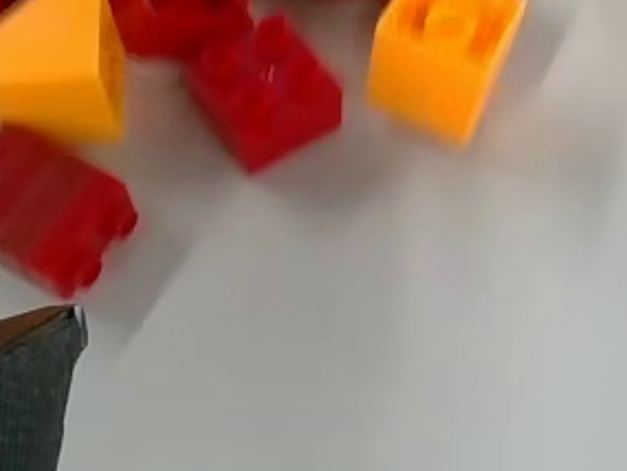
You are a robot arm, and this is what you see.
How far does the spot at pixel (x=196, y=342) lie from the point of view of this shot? Estimated at 21.0 centimeters.
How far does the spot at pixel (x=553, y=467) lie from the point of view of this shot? Estimated at 19.4 centimeters.
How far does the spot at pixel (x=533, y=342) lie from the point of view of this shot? Estimated at 20.9 centimeters.
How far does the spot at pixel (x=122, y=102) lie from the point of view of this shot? Estimated at 23.3 centimeters.
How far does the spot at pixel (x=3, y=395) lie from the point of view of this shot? Estimated at 8.0 centimeters.
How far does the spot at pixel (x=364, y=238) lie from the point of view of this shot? Estimated at 22.2 centimeters.
